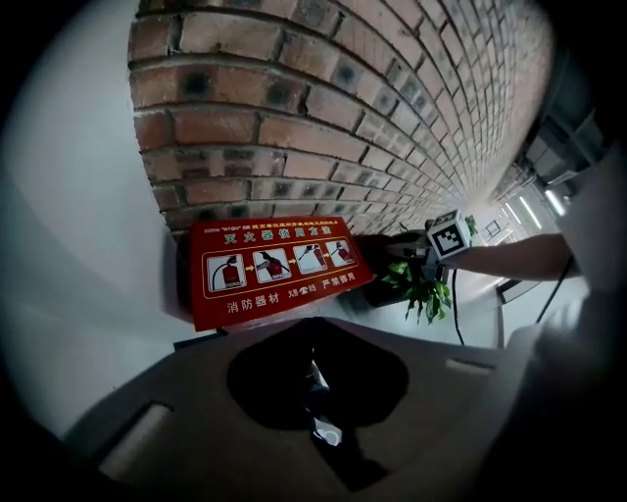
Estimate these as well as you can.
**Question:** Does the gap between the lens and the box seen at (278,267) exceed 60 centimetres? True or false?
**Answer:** False

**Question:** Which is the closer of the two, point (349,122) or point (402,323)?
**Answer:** Point (349,122)

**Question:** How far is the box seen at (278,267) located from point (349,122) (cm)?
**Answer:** 30.6 centimetres

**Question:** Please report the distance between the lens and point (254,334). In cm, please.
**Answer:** 6.9 centimetres

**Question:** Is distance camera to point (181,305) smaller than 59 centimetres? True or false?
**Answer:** True

